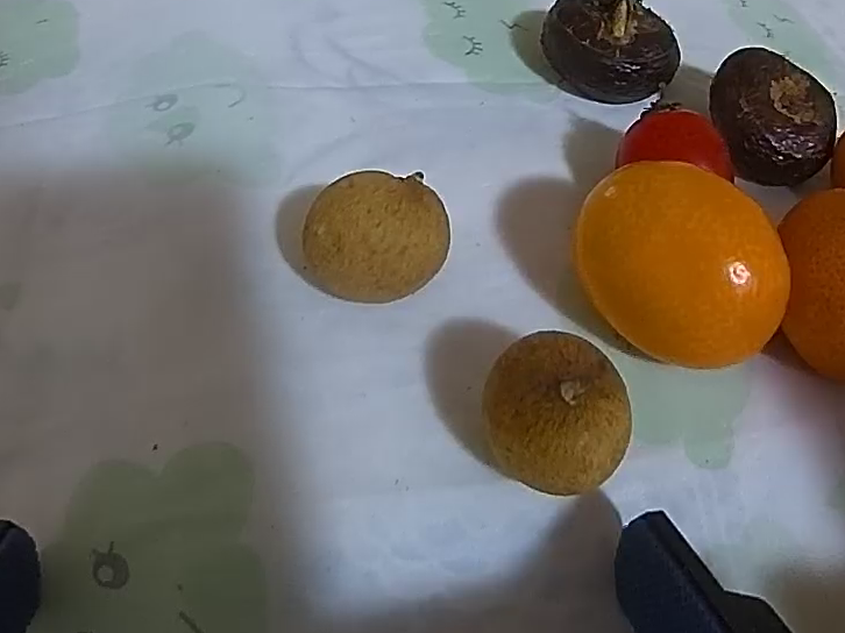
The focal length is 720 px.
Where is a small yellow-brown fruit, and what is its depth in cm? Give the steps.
Location: (375, 240)
Edge pixels: (303, 230), (450, 243)
Size in pixels = √((450 − 303)² + (243 − 230)²) = 148 px
True size ≈ 2.8 cm
Depth = focal length × true size / size in pixels = 720 × 2.8 / 148 = 13.6 cm
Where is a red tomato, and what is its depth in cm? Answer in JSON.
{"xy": [672, 134], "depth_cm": 14.1}
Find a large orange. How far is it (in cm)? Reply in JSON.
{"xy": [679, 261], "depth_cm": 11.4}
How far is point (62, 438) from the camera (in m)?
0.13
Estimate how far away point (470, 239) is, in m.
0.15
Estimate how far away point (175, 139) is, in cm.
17.6
